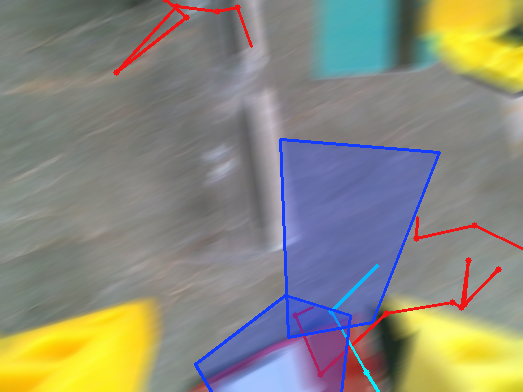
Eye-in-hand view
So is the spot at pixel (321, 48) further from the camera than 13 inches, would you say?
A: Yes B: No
B: No
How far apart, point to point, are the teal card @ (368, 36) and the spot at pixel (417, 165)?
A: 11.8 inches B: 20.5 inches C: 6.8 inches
A: 11.8 inches
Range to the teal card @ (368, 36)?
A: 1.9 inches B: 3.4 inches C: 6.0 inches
C: 6.0 inches
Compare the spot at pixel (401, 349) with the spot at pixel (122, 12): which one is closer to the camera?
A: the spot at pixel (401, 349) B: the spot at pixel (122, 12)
A: the spot at pixel (401, 349)
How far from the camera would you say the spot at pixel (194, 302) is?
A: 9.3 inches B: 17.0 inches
A: 9.3 inches
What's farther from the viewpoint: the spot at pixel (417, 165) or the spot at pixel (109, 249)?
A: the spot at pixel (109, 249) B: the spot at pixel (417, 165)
B: the spot at pixel (417, 165)
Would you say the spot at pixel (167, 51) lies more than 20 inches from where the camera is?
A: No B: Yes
A: No
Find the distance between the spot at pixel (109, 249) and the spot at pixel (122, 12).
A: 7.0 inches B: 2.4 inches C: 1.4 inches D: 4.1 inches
A: 7.0 inches
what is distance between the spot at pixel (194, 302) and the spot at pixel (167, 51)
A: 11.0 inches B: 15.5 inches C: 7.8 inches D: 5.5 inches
C: 7.8 inches
